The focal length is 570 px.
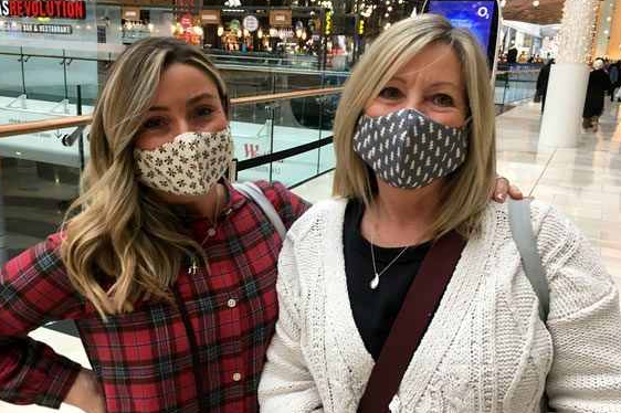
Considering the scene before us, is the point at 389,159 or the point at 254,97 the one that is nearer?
the point at 389,159

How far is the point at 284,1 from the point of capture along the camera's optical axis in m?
27.3

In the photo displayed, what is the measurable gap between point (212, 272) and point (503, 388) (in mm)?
656

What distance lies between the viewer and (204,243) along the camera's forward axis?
52.4 inches

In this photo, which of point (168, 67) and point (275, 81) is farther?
point (275, 81)

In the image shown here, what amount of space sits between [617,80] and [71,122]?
2263cm

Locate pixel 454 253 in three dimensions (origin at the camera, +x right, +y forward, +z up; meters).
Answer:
(0.28, 1.12, -0.09)

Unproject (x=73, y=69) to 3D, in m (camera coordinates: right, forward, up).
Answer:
(-5.63, 13.44, 3.27)

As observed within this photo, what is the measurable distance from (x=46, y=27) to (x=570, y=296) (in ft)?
57.0

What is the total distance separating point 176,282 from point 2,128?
2.17 m

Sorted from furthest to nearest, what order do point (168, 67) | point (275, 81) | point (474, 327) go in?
point (275, 81)
point (168, 67)
point (474, 327)

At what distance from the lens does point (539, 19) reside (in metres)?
34.6

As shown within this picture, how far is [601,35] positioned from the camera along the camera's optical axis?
86.4 ft

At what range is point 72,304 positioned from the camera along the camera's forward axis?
119 centimetres

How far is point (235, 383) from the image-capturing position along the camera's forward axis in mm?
1310

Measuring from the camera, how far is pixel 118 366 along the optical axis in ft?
4.00

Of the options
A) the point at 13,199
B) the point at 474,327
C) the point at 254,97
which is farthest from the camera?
the point at 254,97

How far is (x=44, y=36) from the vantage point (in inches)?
622

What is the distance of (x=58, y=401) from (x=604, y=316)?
1.15 metres

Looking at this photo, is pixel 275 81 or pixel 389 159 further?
pixel 275 81

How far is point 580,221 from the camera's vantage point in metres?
5.73

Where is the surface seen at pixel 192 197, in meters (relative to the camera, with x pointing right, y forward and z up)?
(-0.28, 1.34, 0.02)

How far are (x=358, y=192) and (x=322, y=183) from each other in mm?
5758
